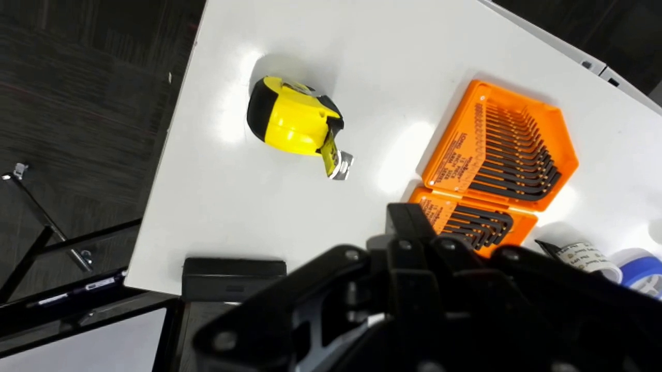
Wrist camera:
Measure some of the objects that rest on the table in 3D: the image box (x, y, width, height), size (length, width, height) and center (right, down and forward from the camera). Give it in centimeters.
1. yellow tape measure: [247, 76, 106, 104]; [8.1, 4.8, 11.5]; [-3.0, -6.0, 33.2] cm

